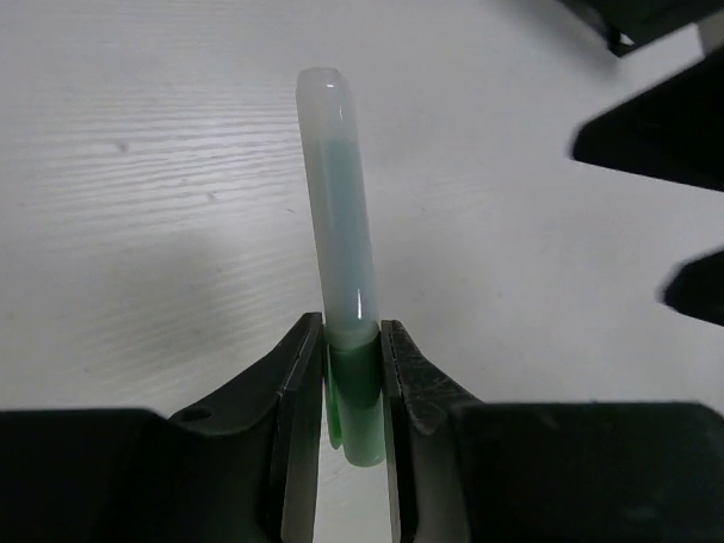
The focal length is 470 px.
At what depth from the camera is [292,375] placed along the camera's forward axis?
0.097 m

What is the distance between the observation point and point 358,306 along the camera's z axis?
13.3 centimetres

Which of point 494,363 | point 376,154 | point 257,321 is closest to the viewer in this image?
point 257,321

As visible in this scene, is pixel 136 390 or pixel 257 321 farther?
pixel 257 321

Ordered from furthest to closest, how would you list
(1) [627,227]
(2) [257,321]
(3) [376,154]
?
(1) [627,227]
(3) [376,154]
(2) [257,321]

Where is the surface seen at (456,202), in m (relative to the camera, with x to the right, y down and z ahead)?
(0.061, -0.045, 0.301)

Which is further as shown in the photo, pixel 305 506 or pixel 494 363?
pixel 494 363

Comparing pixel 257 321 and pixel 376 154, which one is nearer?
pixel 257 321

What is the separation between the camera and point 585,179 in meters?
0.384

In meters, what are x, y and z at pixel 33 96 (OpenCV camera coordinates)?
(-0.128, -0.068, 0.184)

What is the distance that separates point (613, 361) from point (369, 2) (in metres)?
0.329

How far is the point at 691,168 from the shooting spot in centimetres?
16.6

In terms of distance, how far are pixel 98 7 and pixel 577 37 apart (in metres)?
0.371

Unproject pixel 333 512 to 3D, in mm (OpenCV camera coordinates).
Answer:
(-14, 122, 233)

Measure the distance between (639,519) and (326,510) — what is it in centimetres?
23.0

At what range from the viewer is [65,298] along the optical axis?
0.598 feet

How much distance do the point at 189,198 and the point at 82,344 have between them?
0.244 ft

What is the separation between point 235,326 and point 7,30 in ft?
0.476

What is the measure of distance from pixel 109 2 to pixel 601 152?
0.693 feet

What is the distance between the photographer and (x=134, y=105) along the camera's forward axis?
0.203 metres

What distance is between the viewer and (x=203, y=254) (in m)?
0.212

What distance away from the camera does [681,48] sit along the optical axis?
0.516 m

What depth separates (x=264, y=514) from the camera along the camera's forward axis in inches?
2.82
